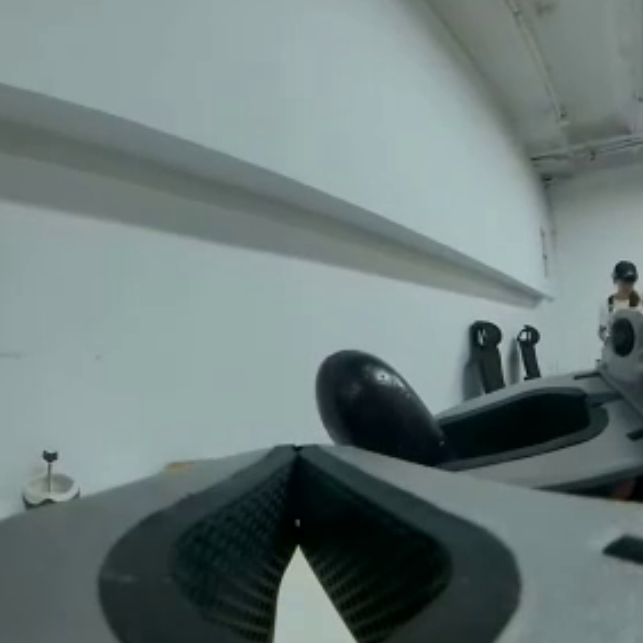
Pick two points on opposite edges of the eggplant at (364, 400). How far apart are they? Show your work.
Real span: about 5.3 cm
Opposite edges: (314, 389), (433, 417)
Span in the image = sqrt((433 - 314)^2 + (417 - 389)^2) = 122 px
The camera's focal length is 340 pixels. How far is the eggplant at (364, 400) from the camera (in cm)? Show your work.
Distance from the camera = focal length * real span / span in the image = 340 * 5.3 / 122 = 14.8 cm
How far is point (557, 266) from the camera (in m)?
4.000
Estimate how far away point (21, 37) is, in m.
0.460
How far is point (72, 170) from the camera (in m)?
0.661
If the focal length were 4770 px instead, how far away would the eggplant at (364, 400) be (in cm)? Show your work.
Distance from the camera = focal length * real span / span in the image = 4770 * 5.3 / 122 = 207.2 cm
